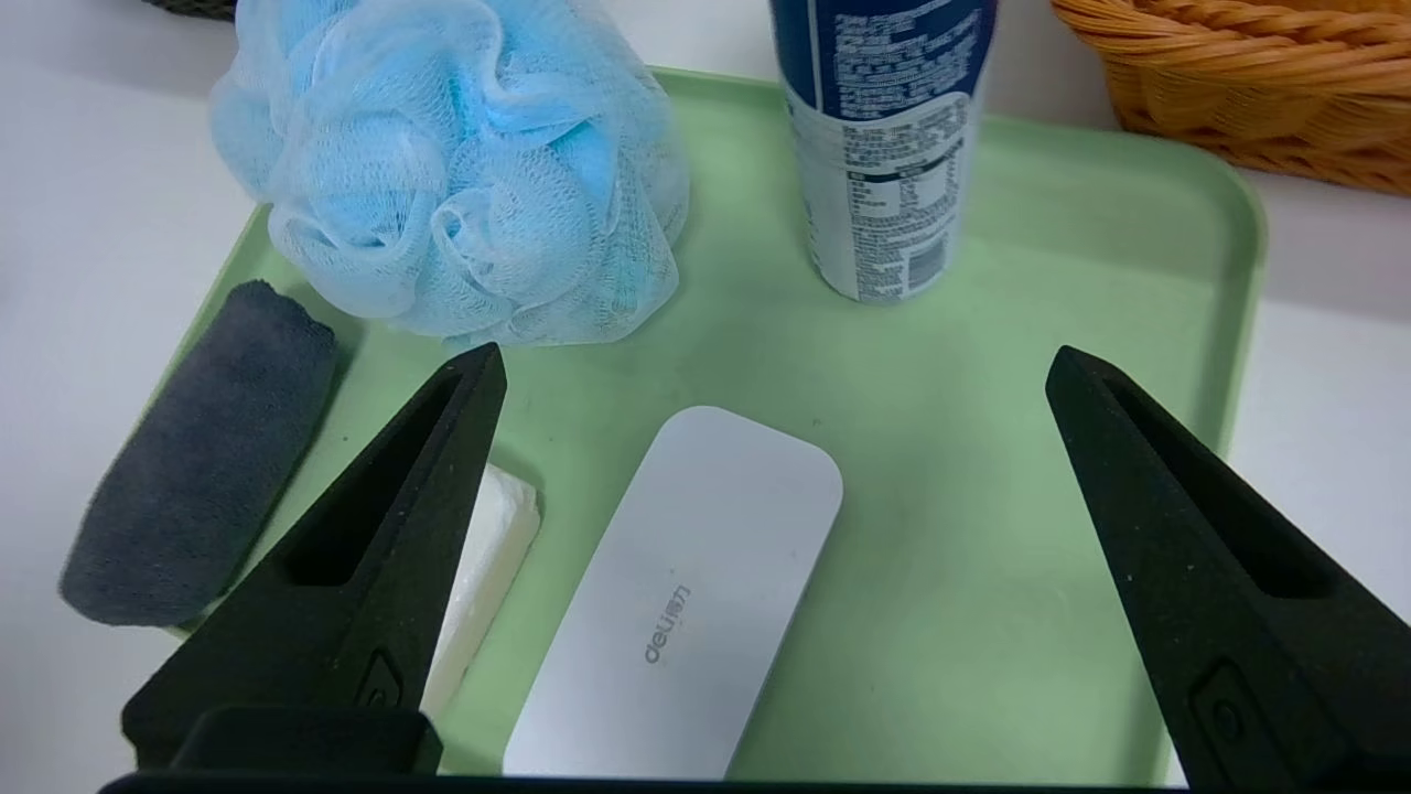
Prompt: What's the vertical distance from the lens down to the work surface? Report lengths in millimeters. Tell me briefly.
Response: The camera is 235 mm above the work surface.

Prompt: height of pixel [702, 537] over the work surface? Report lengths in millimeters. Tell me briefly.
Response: Pixel [702, 537] is 29 mm above the work surface.

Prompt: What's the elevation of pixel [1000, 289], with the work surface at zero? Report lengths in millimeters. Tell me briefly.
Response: Pixel [1000, 289] is 0 mm above the work surface.

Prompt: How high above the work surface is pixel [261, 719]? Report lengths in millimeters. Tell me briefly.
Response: Measured up from the work surface, pixel [261, 719] is at 177 mm.

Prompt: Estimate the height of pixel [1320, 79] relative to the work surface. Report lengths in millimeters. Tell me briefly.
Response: Relative to the work surface, the height of pixel [1320, 79] is 88 mm.

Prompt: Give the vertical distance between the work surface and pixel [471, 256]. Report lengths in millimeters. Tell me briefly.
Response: Measured up from the work surface, pixel [471, 256] is at 87 mm.

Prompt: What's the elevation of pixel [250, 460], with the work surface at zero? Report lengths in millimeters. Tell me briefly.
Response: Measured up from the work surface, pixel [250, 460] is at 30 mm.

